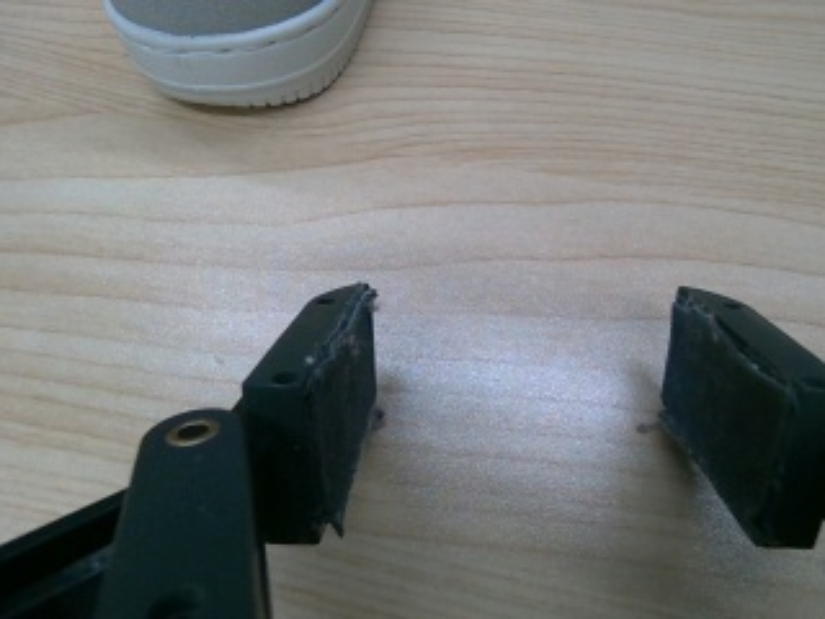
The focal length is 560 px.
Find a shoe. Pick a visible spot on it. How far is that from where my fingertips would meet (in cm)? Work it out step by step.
Where the fingertips would meet: pixel (520, 341), depth ≈ 11.2 cm
Shoe: pixel (228, 52), depth ≈ 12.7 cm
Forward = object depth - fingertip depth = 12.7 - 11.2 = 1.5 cm
Right of the fingertips ≈ -6.5 cm
Down from the fingertips ≈ -6.5 cm
Straight-line distance = sqrt(forward^2 + right^2 + down^2) = sqrt(1.5^2 + (-6.5)^2 + (-6.5)^2) = 9.3 cm
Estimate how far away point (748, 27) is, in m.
0.165
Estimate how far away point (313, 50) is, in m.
0.135
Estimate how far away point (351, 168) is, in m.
0.136
